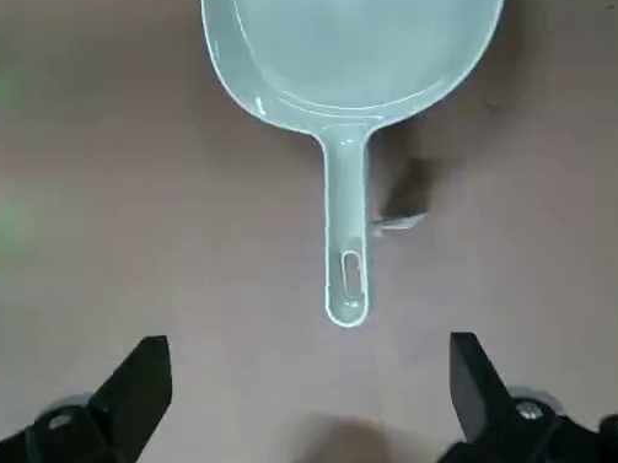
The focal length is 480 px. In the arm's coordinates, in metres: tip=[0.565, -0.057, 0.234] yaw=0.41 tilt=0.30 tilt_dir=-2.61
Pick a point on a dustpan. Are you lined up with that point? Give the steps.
Dustpan: at (348, 17)
Spot straight below the gripper: (416, 196)
Error right in the image ≈ -0.054 m
Error up in the image ≈ 0.138 m
Image right, in the arm's axes = (cos(yaw), sin(yaw)) = (cos(0.41), sin(0.41)) = (0.917, 0.399)
Image up, in the arm's axes = (-sin(yaw), cos(yaw)) = (-0.399, 0.917)
Move = error right * image right + error up * image up = -0.054 * (0.917, 0.399) + 0.138 * (-0.399, 0.917) = (-0.105, 0.105) m
Goal = tip + move = (0.565, -0.057) + (-0.105, 0.105) = (0.460, 0.048) m
Length of the move = sqrt((-0.105)^2 + 0.105^2) = 0.148 m
Lined up (within 0.02 m)? 0.148 >= 0.02, so no
